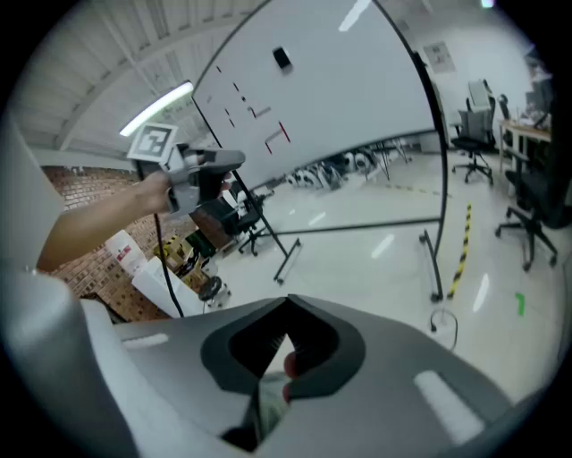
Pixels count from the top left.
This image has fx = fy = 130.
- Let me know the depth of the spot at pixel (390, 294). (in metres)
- Around 0.79 m.
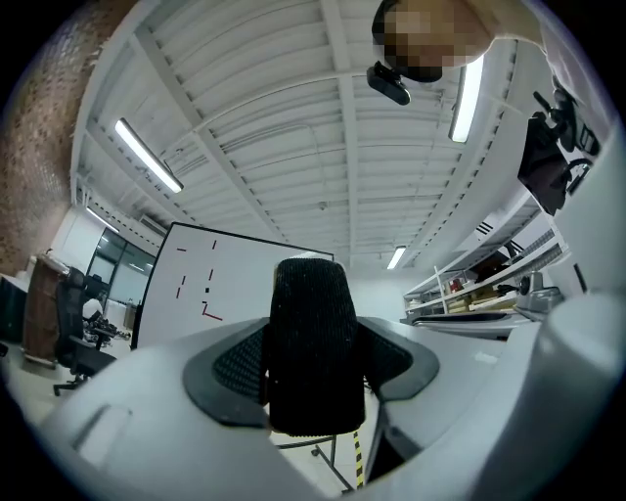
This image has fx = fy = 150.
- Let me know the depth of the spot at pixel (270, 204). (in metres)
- Around 2.40 m.
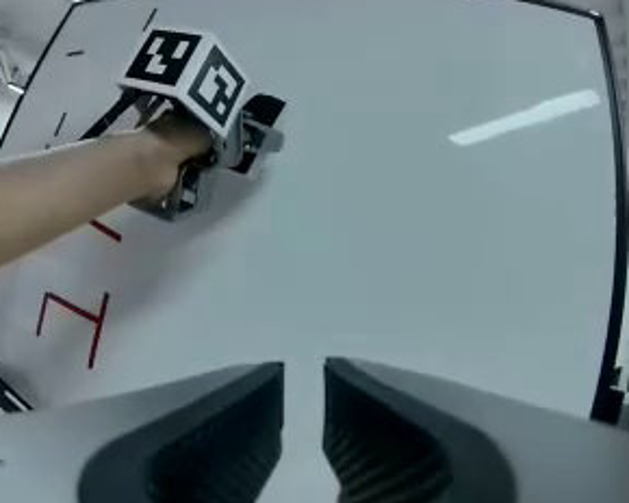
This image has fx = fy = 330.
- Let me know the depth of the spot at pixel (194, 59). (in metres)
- Around 0.21 m.
